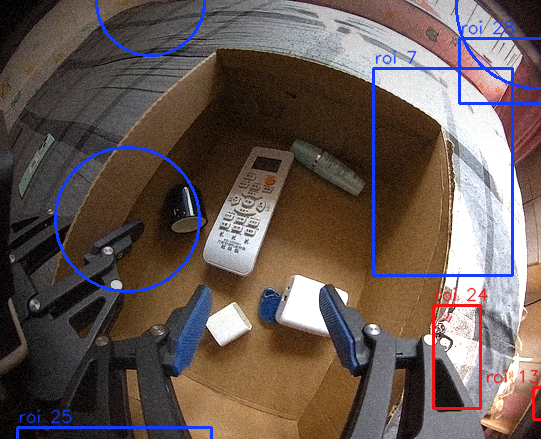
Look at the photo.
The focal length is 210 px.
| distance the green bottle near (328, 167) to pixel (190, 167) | 140 mm |
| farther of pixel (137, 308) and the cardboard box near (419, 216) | Pixel (137, 308) |
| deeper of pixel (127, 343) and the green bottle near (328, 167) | The green bottle near (328, 167) |
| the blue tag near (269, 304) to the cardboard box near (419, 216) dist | 145 mm |
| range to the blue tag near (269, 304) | 176 mm |
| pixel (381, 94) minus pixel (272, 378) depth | -44 mm |
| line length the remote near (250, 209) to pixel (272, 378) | 161 mm |
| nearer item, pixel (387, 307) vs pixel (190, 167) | Pixel (387, 307) |
